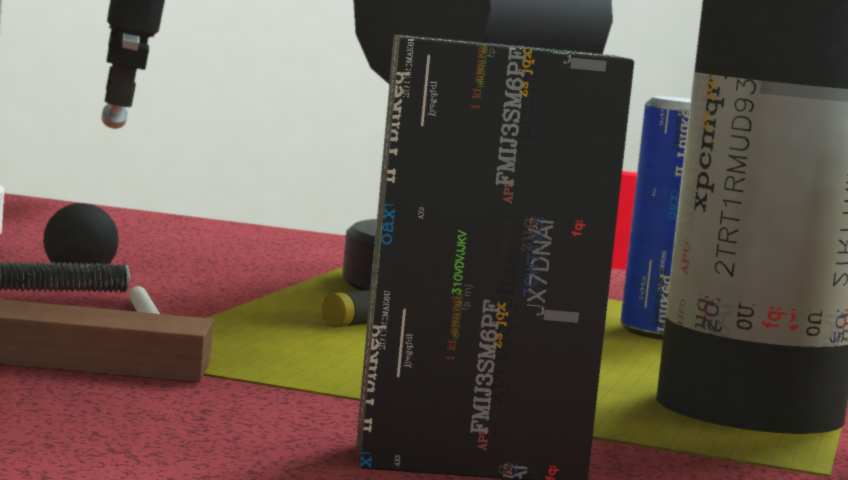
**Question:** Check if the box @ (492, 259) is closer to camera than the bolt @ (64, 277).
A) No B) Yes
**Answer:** B

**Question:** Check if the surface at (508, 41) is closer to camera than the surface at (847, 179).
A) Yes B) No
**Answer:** B

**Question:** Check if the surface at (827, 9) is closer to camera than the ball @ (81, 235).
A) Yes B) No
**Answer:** A

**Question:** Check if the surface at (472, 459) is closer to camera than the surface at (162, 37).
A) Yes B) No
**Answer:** A

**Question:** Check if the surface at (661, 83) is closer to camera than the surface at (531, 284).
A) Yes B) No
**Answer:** B

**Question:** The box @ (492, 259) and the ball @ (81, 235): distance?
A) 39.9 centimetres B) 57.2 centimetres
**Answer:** A

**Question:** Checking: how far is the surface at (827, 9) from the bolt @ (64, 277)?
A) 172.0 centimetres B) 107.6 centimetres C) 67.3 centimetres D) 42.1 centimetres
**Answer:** D

